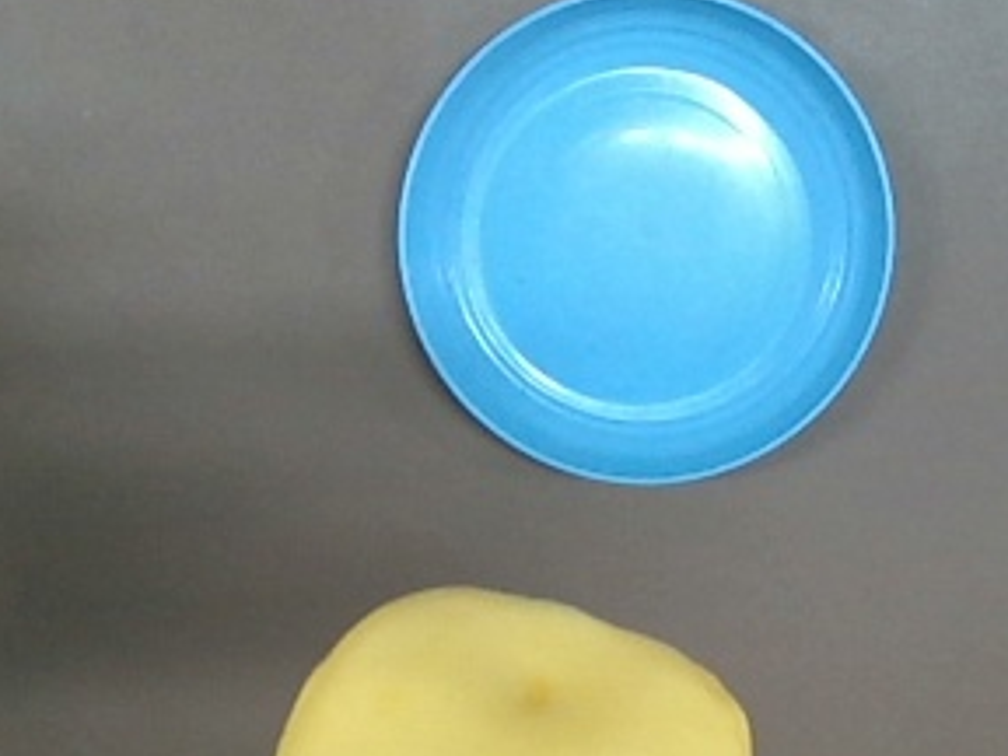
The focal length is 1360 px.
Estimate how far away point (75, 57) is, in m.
0.554
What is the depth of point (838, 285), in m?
0.551
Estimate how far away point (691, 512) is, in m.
0.585
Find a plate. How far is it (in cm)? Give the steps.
Location: (649, 204)
Edges: (400, 234), (894, 234)
Span in the image = 894 - 400 = 494 px
Actual span ≈ 19.8 cm
Distance from the camera = focal length × actual span / span in the image = 1360 × 19.8 / 494 = 54.5 cm
